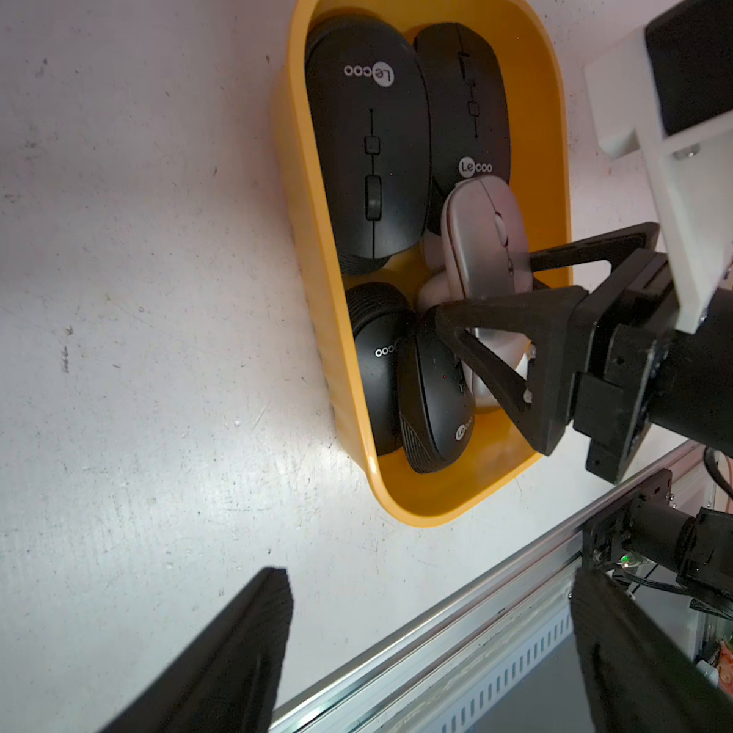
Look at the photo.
Q: Suppose a toy car drives from the storage box at 485,462 straight to the photo's left side. Does it have to cross the middle of the photo?
A: yes
Q: Sorting detections by x ascending, would the storage box at 485,462 come before or after an object sitting exactly at the image centre?
A: after
